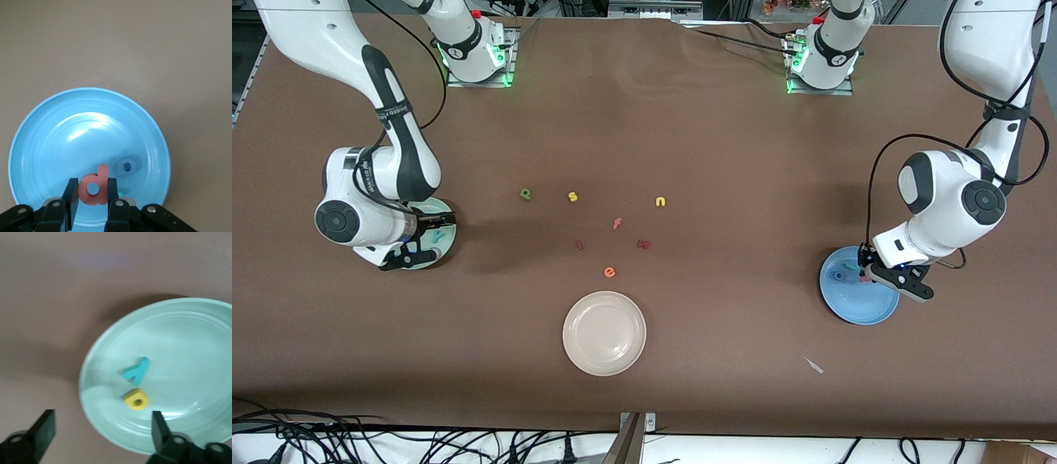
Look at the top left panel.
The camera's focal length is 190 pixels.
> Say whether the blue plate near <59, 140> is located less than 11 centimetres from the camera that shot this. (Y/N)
N.
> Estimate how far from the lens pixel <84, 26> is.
25.2 centimetres.
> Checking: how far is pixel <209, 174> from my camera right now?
25.4 centimetres.
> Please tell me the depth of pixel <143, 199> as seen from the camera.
23.9 centimetres.
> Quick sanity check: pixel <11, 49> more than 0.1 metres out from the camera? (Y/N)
Y.
